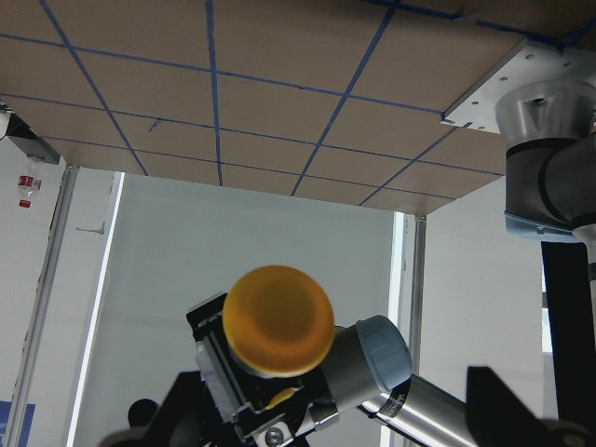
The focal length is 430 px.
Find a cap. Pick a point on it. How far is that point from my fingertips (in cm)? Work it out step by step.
Where the fingertips would meet: at (331, 379), depth ≈ 16.0 cm
Cap: at (277, 314), depth ≈ 14.4 cm
Ahead = object depth - fingertip depth = 14.4 - 16.0 = -1.6 cm
Right of the fingertips ≈ -1.9 cm
Down from the fingertips ≈ -2.7 cm
Distance = √(ahead² + right² + down²) = √((-1.6)² + (-1.9)² + (-2.7)²) = 3.7 cm
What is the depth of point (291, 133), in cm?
97.3
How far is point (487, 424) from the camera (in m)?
0.129
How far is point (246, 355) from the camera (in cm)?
14.1
